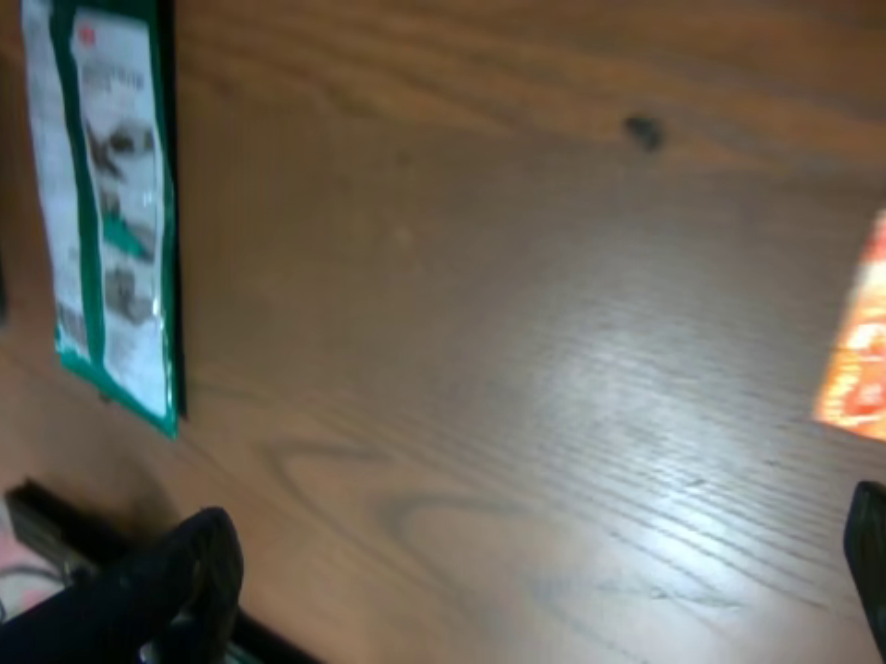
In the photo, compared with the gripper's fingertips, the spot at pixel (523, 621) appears lower.
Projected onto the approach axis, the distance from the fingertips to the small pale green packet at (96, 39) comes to 29.2 centimeters.
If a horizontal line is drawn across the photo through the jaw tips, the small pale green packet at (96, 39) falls above it.
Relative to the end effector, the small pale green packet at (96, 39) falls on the left.
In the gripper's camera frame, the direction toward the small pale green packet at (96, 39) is up.
